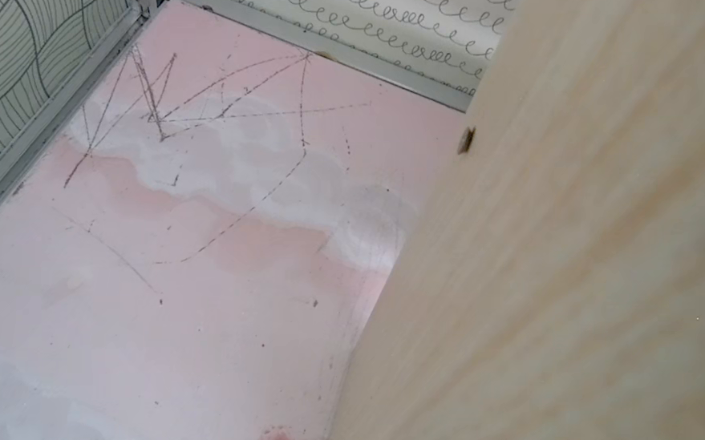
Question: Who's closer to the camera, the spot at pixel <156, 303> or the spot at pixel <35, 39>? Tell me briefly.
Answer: The spot at pixel <156, 303>, it seems.

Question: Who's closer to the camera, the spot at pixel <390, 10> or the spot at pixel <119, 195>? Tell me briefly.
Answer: The spot at pixel <119, 195>, it seems.

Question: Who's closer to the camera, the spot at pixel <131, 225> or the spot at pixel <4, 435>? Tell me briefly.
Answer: The spot at pixel <4, 435>, it seems.

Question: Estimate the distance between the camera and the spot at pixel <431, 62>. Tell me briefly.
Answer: Somewhere near 19.3 inches.

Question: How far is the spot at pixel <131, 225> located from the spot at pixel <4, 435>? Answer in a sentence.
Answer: It comes to 5.0 inches.

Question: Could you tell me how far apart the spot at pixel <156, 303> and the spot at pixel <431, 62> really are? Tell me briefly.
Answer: Around 11.7 inches, point to point.

